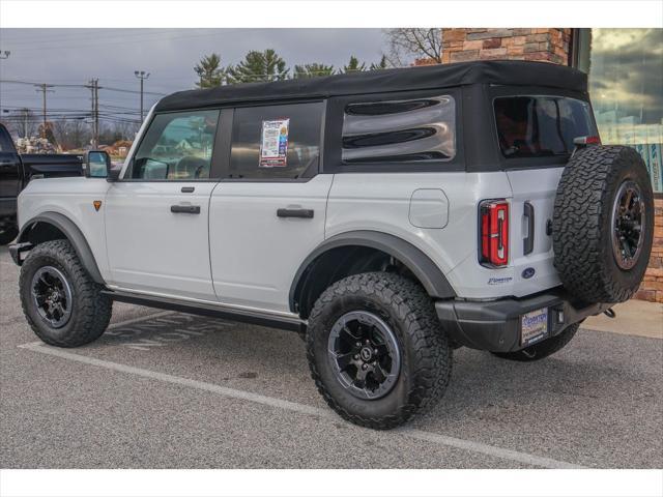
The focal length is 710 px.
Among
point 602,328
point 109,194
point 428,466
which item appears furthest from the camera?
point 602,328

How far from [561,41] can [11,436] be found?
6.86m

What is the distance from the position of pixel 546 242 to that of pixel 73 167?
34.1 ft

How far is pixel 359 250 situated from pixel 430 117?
33.8 inches

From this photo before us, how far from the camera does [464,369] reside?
516 cm

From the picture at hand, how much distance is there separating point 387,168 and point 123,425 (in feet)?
6.82

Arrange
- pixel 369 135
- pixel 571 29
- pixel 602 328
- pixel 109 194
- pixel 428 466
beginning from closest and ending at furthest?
pixel 428 466 → pixel 369 135 → pixel 109 194 → pixel 602 328 → pixel 571 29

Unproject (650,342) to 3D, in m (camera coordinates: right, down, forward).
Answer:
(2.68, 0.79, 5.97)

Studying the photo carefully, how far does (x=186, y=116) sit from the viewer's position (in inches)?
199

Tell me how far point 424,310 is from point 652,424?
59.8 inches

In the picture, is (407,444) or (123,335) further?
(123,335)

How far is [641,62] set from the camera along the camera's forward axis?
827cm

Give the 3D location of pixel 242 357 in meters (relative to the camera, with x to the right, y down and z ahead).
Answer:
(-0.68, 0.84, 5.46)

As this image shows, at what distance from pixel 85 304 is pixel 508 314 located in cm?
340

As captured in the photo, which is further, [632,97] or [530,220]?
[632,97]

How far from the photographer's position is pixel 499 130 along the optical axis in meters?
3.81

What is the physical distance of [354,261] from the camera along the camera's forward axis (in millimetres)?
4332

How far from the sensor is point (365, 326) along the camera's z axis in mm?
4012

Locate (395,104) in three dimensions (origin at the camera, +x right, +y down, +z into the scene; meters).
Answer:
(0.36, -0.82, 4.02)

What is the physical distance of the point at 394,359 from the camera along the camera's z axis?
3842mm

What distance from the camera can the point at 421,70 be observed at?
3.92 m

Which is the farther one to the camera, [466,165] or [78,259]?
[78,259]

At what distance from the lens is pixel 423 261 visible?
3.74m
